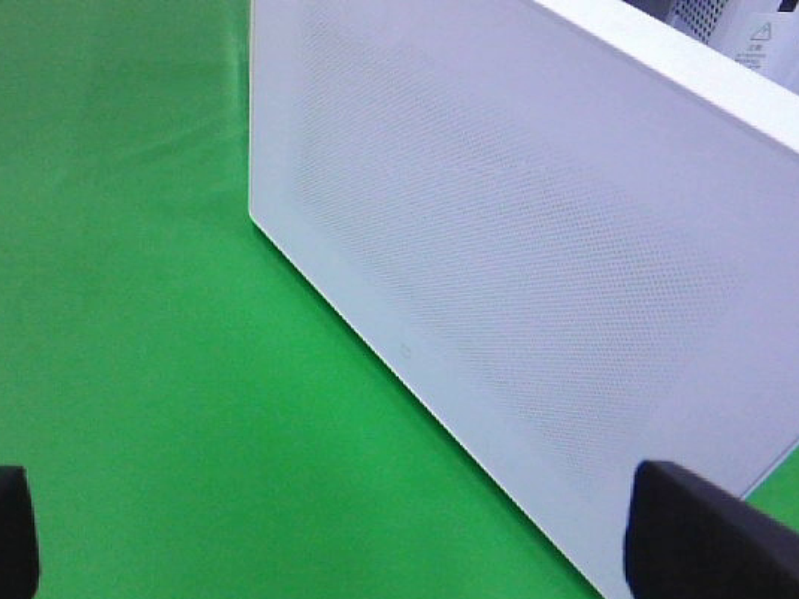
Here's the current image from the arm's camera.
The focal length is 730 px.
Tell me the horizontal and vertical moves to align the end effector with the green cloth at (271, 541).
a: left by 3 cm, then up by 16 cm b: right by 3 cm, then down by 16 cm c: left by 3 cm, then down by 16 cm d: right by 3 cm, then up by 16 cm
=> c
